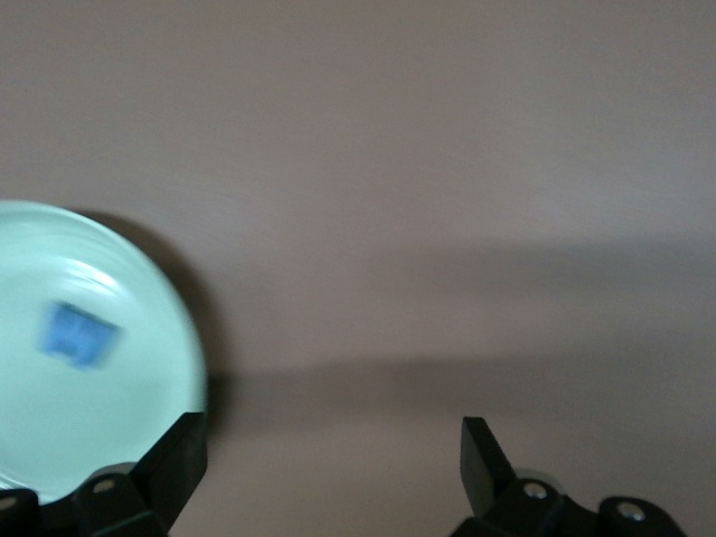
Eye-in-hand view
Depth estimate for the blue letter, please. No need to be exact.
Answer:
10 inches
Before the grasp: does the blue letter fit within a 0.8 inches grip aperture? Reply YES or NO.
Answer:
NO
